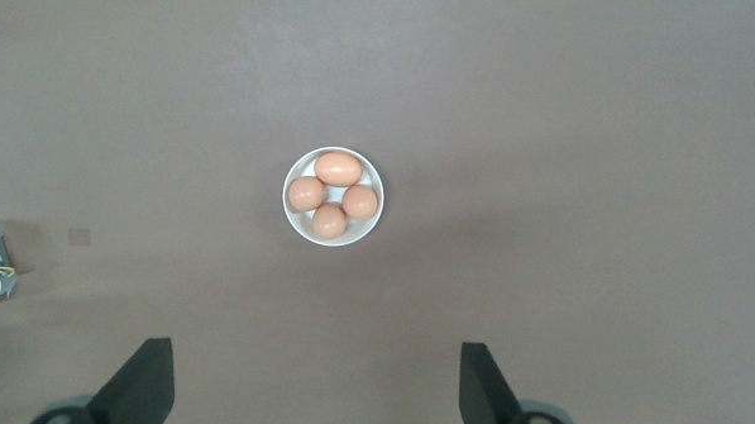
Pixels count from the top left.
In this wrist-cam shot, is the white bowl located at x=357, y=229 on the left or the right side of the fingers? With the gripper as reference, the white bowl located at x=357, y=229 sits to the right.
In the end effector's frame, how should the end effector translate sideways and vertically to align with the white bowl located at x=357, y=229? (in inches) To center the white bowl located at x=357, y=229 on the tool axis, the gripper moves 0.8 inches to the right and 2.2 inches down.
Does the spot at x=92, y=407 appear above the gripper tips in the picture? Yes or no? No.
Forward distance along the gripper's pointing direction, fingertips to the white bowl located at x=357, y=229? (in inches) Measured along the approach axis, the fingertips are short of the white bowl located at x=357, y=229 by 16.4 inches.
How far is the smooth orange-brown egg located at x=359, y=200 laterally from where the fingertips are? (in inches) Compared with the fingertips, the smooth orange-brown egg located at x=359, y=200 sits off to the side by 0.9 inches to the right.
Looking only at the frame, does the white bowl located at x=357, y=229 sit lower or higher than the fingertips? In the frame, the white bowl located at x=357, y=229 appears higher than the fingertips.
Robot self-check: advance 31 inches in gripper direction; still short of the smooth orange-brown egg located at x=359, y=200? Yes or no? No
